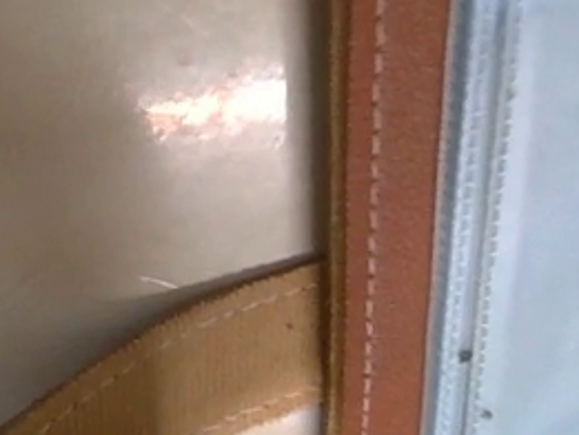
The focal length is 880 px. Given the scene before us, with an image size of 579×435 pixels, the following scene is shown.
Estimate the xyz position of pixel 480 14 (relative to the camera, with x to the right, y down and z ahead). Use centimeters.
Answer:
(1.8, -1.9, 8.4)

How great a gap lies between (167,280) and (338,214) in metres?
0.019

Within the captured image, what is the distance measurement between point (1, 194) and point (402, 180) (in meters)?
0.040

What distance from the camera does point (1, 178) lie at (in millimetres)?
77

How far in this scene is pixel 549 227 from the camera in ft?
0.333

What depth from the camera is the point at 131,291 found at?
90 mm

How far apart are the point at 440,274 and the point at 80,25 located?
0.160 ft

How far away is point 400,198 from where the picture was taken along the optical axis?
3.65 inches

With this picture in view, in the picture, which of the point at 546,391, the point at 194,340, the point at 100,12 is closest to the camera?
the point at 100,12

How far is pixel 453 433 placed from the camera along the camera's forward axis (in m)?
0.115

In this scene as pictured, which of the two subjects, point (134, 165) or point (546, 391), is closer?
point (134, 165)

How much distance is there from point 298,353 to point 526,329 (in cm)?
2.8

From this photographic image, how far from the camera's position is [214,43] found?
8.1 centimetres

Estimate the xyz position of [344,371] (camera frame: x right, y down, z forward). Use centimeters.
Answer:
(0.6, 1.8, 10.4)

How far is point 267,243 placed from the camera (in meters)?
0.096

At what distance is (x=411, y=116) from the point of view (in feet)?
0.289

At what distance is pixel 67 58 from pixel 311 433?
0.206 feet

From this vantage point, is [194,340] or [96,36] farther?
[194,340]

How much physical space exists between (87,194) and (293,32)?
0.025 meters

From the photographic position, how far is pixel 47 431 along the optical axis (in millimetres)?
89

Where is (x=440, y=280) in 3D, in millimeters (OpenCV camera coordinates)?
(16, 7, 100)

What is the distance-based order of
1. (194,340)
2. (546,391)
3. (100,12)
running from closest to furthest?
(100,12) < (194,340) < (546,391)
